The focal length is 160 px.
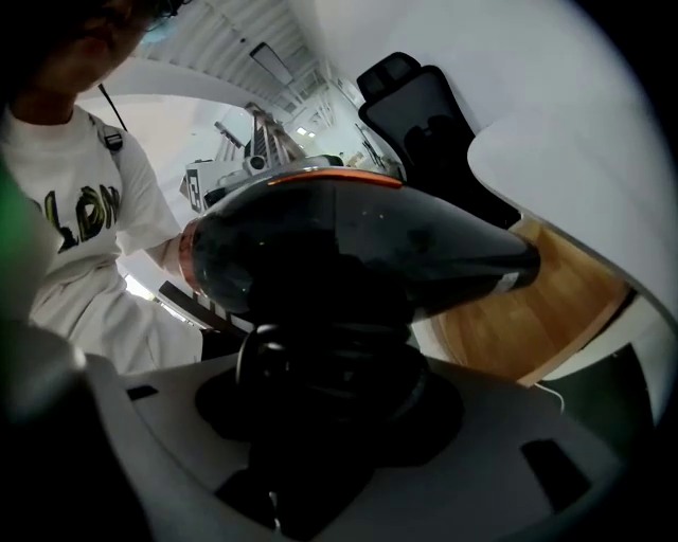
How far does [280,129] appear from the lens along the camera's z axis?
5.425 feet

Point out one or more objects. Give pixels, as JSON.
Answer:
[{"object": "open wooden drawer", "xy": [550, 308]}]

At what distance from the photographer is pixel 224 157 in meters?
1.97

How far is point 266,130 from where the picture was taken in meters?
1.42

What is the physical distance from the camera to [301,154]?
1.81 m
